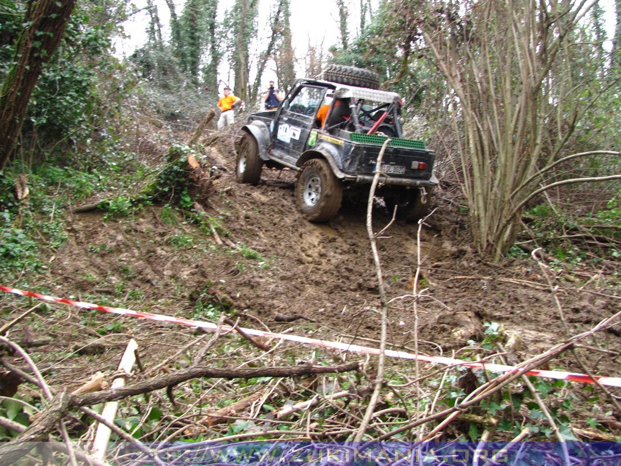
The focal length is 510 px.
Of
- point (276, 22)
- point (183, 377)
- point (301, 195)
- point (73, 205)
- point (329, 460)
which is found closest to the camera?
point (329, 460)

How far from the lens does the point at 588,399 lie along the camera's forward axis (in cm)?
268

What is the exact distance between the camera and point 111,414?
2430mm

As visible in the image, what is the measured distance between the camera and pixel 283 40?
81.3 ft

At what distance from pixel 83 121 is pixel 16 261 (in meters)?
3.12

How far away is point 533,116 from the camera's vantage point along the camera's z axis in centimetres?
639

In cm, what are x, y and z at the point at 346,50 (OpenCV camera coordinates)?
(130, -657, 1847)

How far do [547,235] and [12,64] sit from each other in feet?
23.9

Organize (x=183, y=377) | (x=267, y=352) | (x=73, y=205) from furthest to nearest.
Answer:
(x=73, y=205) > (x=267, y=352) > (x=183, y=377)

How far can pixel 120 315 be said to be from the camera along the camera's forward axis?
500cm

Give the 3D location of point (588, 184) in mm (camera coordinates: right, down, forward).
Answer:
(4425, -777, 8148)

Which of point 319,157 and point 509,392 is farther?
point 319,157

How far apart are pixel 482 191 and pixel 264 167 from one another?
16.6 ft

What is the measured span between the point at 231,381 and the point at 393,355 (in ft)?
3.79

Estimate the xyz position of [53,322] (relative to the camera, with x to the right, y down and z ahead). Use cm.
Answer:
(-240, 83, 478)

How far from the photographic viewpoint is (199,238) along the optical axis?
22.4ft

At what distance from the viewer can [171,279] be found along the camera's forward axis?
19.4ft

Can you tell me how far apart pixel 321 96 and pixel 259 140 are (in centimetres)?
144

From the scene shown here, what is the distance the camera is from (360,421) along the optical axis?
2.46 m

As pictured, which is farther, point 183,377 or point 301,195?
point 301,195

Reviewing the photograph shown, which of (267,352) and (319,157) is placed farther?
(319,157)

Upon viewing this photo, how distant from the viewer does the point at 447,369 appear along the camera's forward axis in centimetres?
261

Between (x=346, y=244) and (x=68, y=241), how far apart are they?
3668 mm
